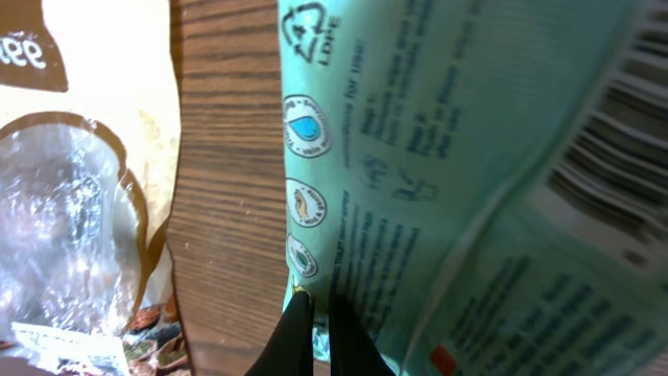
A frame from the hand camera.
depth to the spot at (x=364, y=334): 6.9 cm
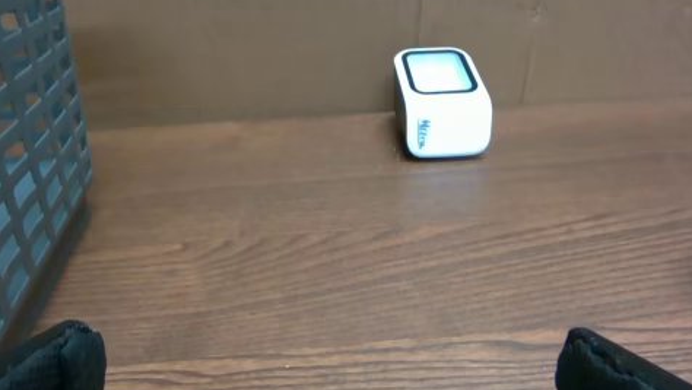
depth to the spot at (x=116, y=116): 59.8 cm
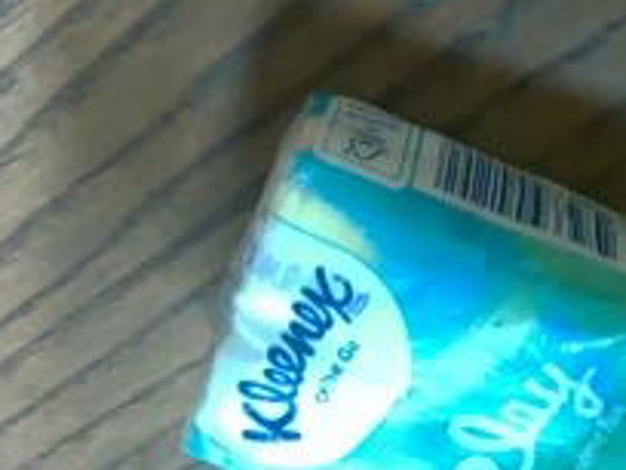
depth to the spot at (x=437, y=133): 13.9 cm
